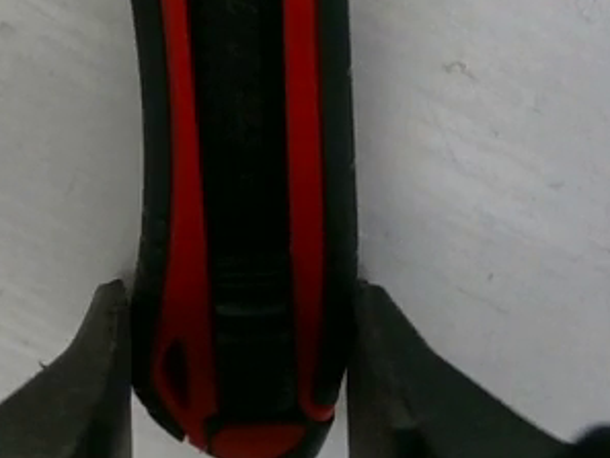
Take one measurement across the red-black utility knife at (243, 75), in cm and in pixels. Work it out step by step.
Real span: about 3.0 cm
Opposite edges: (142, 80), (347, 71)
Apparent span = sqrt((347 - 142)^2 + (80 - 71)^2) = 205 px
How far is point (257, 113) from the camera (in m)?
0.120
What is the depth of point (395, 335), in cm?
11.8
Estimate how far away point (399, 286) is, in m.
0.151
